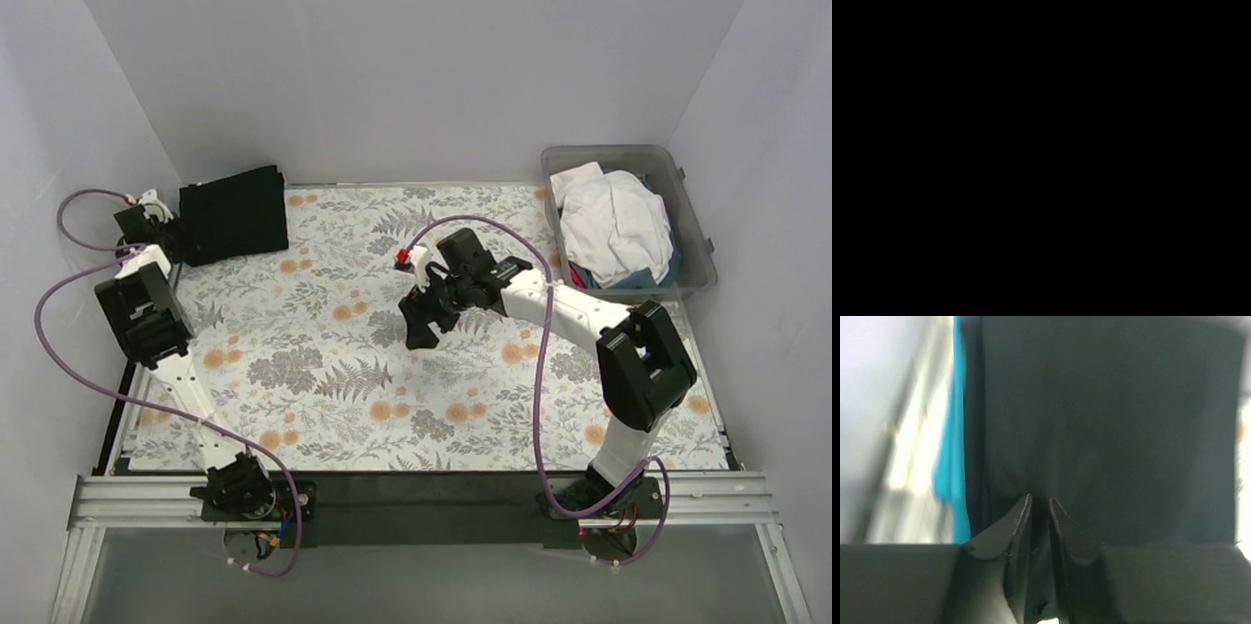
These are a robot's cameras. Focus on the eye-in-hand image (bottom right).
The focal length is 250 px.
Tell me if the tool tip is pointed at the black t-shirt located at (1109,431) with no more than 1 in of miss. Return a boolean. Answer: false
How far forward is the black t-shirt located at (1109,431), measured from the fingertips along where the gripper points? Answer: 2.7 in
